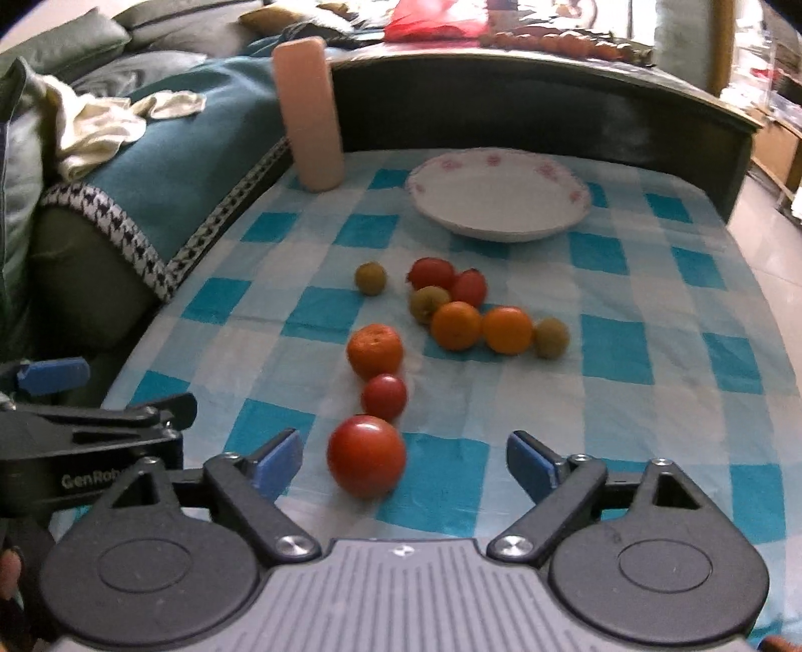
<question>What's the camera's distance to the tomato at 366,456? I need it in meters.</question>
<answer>Around 0.176 m</answer>
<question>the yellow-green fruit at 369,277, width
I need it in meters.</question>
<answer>Around 0.025 m</answer>
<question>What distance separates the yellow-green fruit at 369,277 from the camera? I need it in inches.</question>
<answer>Around 11.2 in</answer>
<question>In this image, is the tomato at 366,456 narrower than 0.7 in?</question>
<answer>Nope</answer>
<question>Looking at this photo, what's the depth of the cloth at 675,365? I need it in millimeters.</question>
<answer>Around 217 mm</answer>
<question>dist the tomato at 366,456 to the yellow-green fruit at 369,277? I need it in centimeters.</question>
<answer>Around 15.3 cm</answer>
